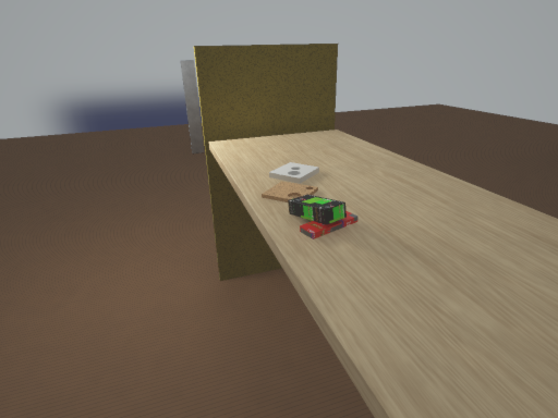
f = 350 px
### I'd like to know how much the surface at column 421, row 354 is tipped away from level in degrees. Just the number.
0

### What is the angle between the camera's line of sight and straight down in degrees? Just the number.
66

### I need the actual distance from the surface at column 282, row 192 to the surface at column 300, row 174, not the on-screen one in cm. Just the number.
11

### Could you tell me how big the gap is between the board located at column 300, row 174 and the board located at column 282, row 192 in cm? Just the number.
2

